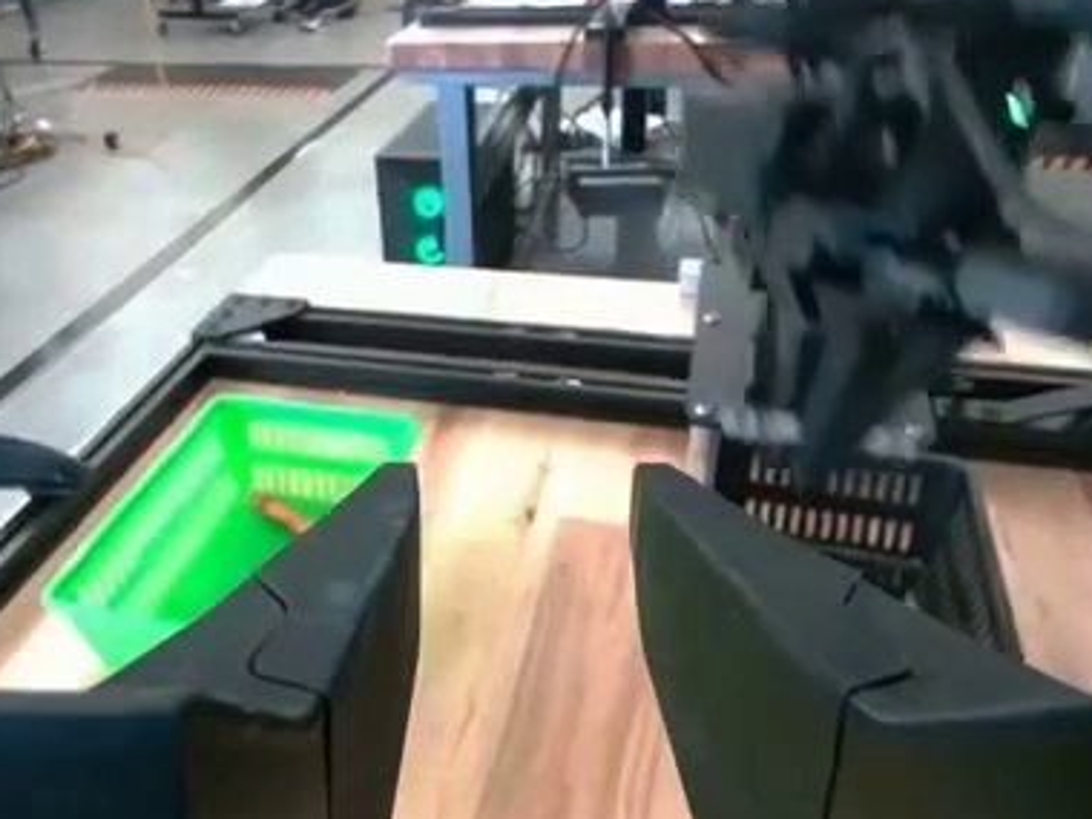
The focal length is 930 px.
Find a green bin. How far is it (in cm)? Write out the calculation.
Position in the image: (179, 544)
Endpoints: (63, 616), (339, 405)
Span in the image = sqrt((339 - 63)^2 + (616 - 405)^2) = 347 px
True span ≈ 16.1 cm
Depth = focal length * true span / span in the image = 930 * 16.1 / 347 = 43.1 cm
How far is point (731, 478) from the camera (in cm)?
43.9
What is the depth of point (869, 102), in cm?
26.7
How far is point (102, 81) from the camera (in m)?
4.796
